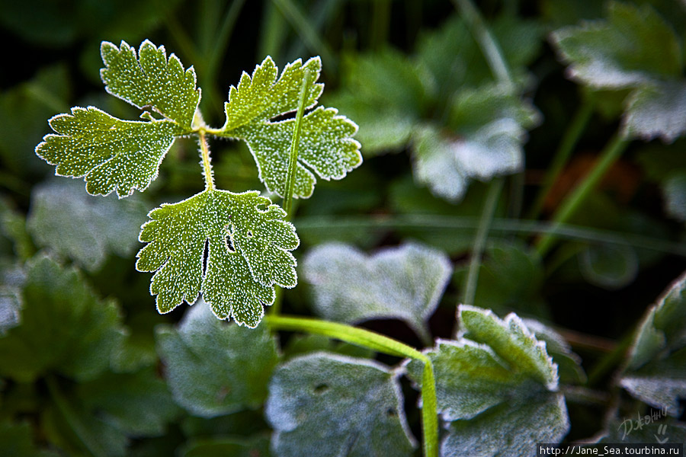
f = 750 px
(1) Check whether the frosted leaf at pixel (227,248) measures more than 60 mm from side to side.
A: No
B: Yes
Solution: A
